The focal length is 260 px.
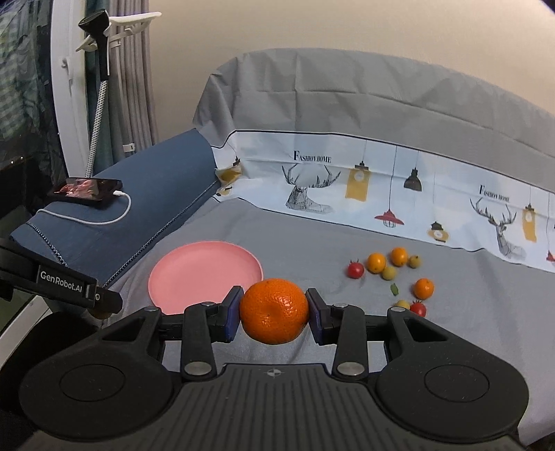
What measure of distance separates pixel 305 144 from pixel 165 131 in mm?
726

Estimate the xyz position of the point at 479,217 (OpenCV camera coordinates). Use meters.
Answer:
(0.597, -0.044, 0.588)

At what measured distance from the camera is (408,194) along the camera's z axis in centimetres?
67.3

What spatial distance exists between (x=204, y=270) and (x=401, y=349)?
0.430m

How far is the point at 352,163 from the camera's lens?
0.687 m

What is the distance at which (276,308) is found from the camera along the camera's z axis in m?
0.114

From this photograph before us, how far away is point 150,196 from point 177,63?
2.515 ft

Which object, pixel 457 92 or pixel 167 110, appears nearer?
pixel 457 92

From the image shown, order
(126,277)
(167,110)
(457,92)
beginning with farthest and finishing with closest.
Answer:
1. (167,110)
2. (457,92)
3. (126,277)

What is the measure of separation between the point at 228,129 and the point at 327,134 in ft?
0.935

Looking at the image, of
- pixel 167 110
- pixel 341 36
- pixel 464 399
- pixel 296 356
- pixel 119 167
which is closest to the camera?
pixel 464 399

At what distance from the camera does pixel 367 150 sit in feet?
2.182

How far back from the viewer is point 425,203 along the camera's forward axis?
0.650m

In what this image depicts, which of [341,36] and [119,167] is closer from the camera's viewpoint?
[119,167]

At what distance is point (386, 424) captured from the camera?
3.7cm

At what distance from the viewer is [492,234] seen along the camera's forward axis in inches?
21.16

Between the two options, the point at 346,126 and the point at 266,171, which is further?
the point at 266,171

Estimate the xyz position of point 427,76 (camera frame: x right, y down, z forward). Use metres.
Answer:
(0.441, -0.451, 0.556)

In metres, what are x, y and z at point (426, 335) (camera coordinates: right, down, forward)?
(0.052, 0.036, 0.073)

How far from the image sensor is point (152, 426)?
3.5 centimetres

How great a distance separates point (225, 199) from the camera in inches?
27.36

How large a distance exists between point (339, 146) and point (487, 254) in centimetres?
49.0

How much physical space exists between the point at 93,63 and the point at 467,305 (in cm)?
132.4
